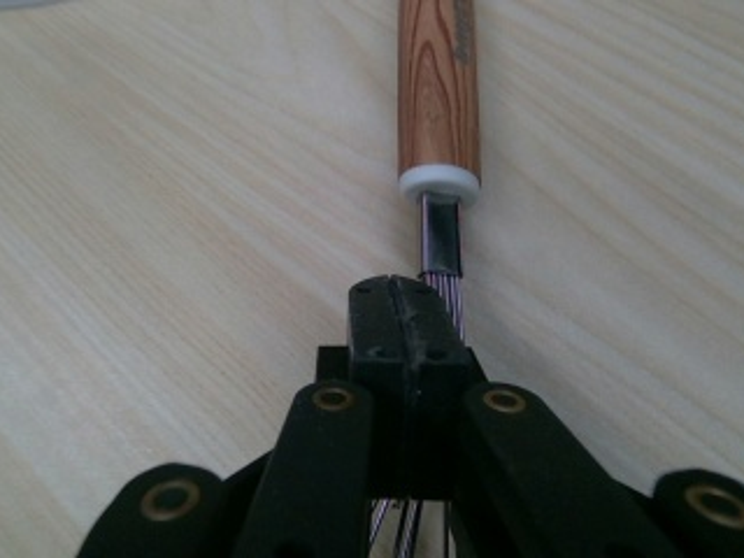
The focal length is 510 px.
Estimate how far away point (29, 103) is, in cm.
15.9
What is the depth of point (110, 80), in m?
0.16
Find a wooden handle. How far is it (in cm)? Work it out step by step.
Pixel: (435, 31)
Endpoints: (401, 89), (475, 89)
Apparent span = 475 − 401 = 74 px
Physical span ≈ 1.9 cm
Depth = focal length × physical span ÷ apparent span = 510 × 1.9 ÷ 74 = 13.1 cm
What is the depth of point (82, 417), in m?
0.13
